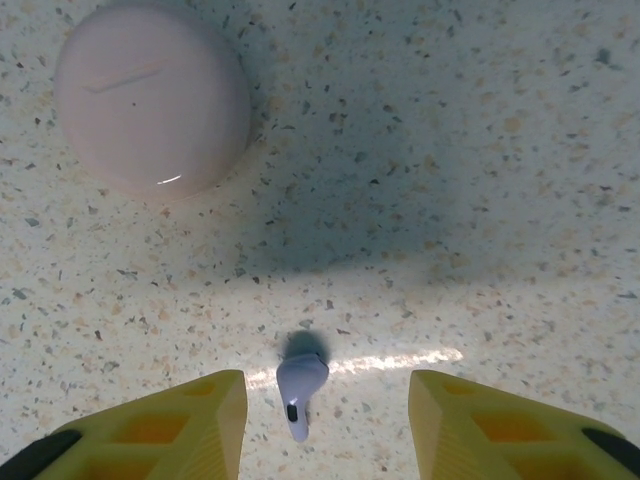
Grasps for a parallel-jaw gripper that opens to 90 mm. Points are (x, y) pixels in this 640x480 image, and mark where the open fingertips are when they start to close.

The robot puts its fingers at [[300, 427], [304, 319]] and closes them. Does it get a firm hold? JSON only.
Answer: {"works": false, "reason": "slips"}

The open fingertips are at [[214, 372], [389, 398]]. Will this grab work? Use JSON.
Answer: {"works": true}

